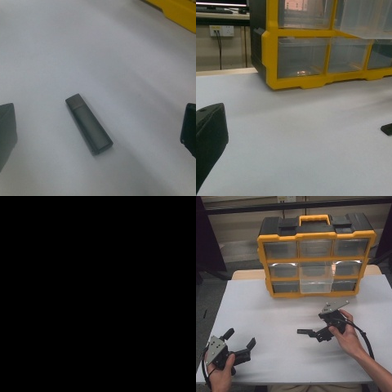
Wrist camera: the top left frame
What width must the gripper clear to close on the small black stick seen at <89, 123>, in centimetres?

1.8

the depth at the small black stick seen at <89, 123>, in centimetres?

15.9

